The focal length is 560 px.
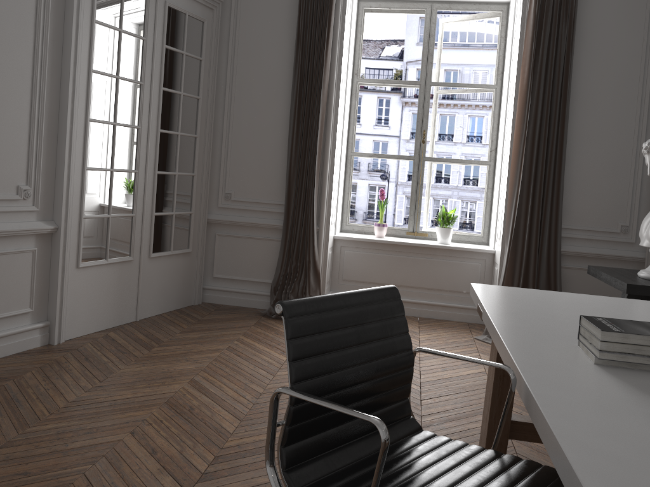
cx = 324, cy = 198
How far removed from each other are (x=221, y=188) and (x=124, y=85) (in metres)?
1.38

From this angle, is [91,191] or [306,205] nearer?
[91,191]

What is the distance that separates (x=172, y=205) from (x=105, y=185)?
754 millimetres

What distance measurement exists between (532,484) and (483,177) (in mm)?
7158

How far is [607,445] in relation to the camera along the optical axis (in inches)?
43.8

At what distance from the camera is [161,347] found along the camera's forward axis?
3.81 metres

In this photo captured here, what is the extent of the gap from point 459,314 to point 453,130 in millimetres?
3778

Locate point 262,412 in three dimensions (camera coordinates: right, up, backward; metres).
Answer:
(-0.32, -1.11, -2.90)

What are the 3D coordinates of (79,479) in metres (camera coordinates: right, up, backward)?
(-0.95, -1.09, -2.17)

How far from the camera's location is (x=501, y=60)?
5.36 m

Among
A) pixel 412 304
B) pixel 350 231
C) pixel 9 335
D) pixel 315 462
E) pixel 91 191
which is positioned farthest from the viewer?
pixel 350 231

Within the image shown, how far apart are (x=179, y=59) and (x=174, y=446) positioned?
10.3 feet

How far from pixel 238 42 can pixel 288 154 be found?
113 cm

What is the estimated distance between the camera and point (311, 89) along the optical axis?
4.92 m

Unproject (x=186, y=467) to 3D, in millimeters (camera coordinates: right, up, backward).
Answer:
(-570, -1112, -2317)

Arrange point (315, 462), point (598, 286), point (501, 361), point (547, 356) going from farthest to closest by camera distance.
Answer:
point (598, 286) → point (501, 361) → point (547, 356) → point (315, 462)

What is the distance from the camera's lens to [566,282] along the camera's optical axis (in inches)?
184

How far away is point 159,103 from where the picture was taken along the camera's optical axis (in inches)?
174

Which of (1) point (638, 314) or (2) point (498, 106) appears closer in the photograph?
(1) point (638, 314)

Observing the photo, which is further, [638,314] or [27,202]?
[27,202]

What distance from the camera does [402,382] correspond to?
1656 mm

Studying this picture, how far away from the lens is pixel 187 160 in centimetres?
480

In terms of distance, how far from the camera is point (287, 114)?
198 inches
